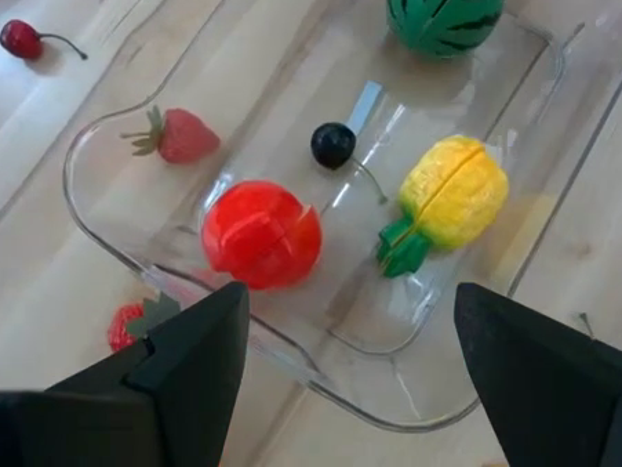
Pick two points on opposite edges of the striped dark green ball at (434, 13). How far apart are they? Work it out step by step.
Physical size ≈ 6.0 cm
Edge pixels: (388, 13), (501, 13)
Size in pixels = 501 - 388 = 113 px
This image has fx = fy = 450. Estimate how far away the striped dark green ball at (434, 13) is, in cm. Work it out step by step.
Depth = focal length * physical size / size in pixels = 450 * 6.0 / 113 = 23.9 cm
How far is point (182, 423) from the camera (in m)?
0.07
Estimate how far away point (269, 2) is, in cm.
29.5
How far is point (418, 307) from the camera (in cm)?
24.7
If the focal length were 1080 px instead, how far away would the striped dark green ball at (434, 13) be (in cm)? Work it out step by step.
Depth = focal length * physical size / size in pixels = 1080 * 6.0 / 113 = 57.3 cm
